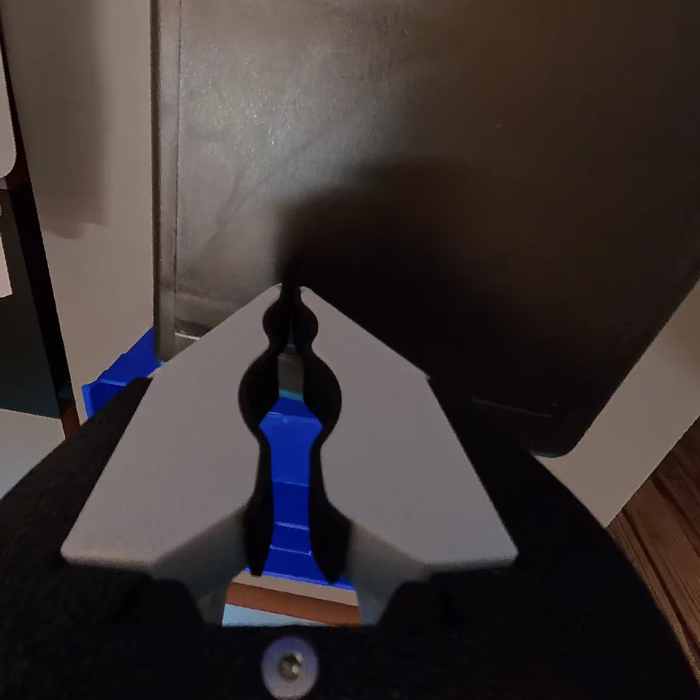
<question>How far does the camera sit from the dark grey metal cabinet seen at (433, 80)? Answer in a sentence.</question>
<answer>Measured from the camera, the dark grey metal cabinet seen at (433, 80) is 11.6cm away.</answer>
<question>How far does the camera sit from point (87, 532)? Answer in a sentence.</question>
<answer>Measured from the camera, point (87, 532) is 6.4cm away.</answer>
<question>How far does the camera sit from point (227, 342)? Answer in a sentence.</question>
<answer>Measured from the camera, point (227, 342) is 10.5cm away.</answer>
